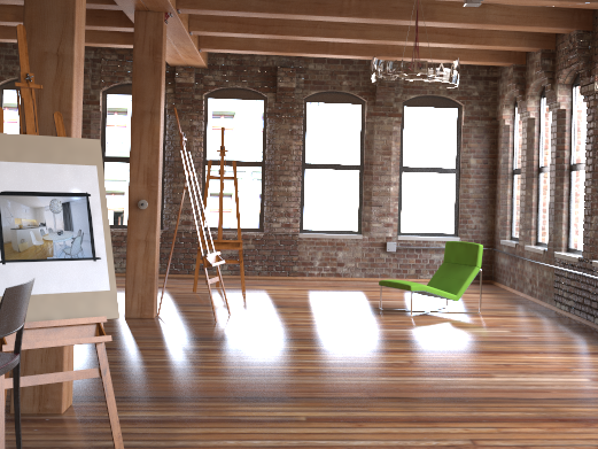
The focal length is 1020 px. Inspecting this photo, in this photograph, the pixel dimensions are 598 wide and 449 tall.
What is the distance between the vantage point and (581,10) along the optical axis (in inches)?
411

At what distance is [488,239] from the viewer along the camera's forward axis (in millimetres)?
15384

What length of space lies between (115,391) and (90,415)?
27.9 inches

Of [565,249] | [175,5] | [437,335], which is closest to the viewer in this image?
[437,335]

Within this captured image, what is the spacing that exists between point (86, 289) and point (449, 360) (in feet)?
12.3

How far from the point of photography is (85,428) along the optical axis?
5.72m

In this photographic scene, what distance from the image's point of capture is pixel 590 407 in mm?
6383

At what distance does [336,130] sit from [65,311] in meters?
10.6

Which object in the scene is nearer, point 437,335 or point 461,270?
point 437,335

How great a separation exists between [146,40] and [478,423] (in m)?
5.96

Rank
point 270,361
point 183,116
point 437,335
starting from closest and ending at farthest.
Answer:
point 270,361 → point 437,335 → point 183,116

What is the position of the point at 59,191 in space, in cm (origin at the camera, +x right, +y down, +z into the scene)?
(-120, -17, 530)

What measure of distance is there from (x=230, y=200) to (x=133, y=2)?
19.0 feet

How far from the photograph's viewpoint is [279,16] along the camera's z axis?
416 inches

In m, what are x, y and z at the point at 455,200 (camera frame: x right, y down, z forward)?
(2.40, -0.37, 15.50)

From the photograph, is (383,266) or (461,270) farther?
(383,266)

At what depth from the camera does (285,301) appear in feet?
40.3

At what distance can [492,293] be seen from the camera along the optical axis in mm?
13762

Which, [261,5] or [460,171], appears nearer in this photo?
[261,5]

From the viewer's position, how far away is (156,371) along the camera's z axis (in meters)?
7.50

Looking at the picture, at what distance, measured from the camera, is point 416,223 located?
15.5 metres

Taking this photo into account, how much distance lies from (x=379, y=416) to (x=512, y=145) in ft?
30.9

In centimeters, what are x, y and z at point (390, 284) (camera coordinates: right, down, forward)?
(102, 66, 1125)
